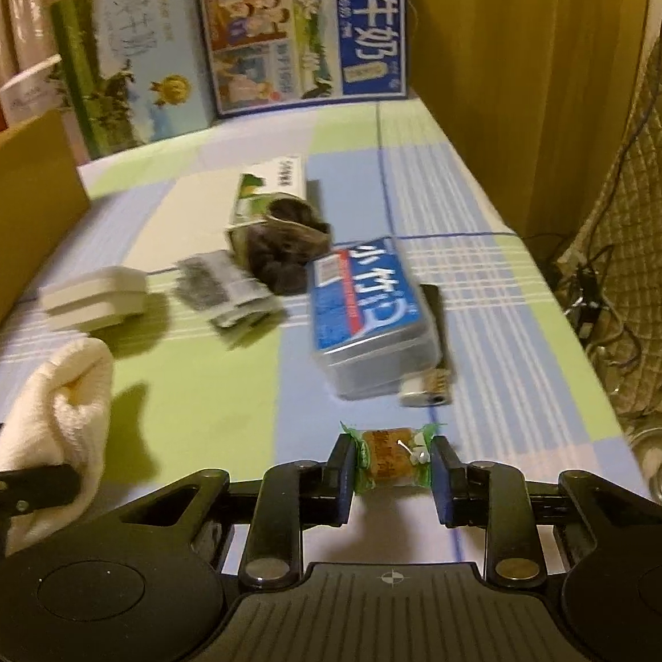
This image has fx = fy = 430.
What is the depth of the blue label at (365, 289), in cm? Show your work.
Physical size ≈ 4.9 cm
Endpoints: (310, 305), (407, 278)
Apparent size = √((407 − 310)² + (305 − 278)²) = 101 px
Distance from the camera = focal length × physical size / apparent size = 430 × 4.9 / 101 = 20.9 cm
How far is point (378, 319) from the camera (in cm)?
19.1
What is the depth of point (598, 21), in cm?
53.9
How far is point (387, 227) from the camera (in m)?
0.311
